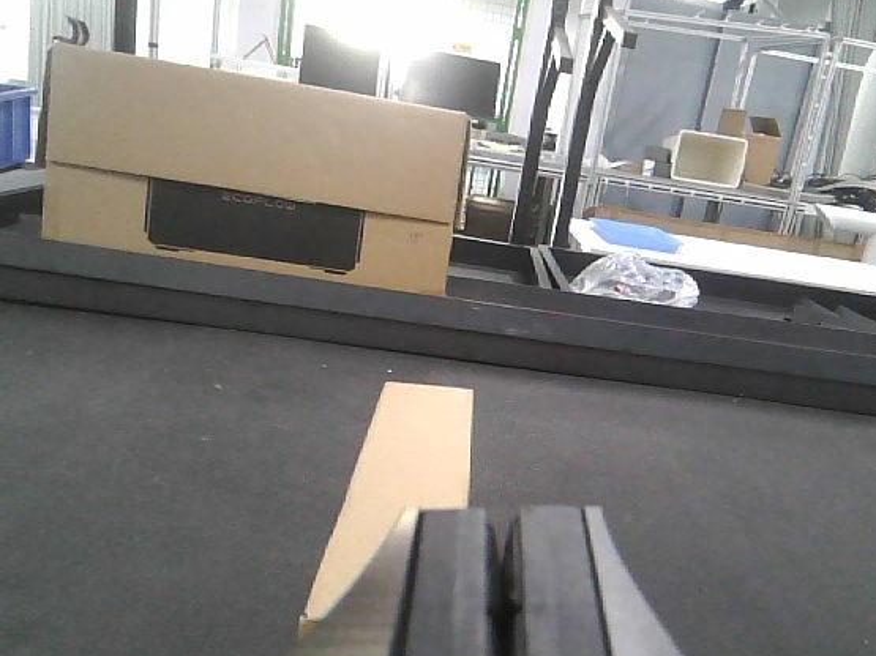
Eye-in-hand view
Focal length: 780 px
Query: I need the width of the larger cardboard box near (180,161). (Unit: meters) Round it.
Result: about 0.22 meters
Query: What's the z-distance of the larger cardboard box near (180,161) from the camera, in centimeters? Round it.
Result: about 91 centimeters
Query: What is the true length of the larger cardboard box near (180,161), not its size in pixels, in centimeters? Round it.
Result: about 47 centimeters
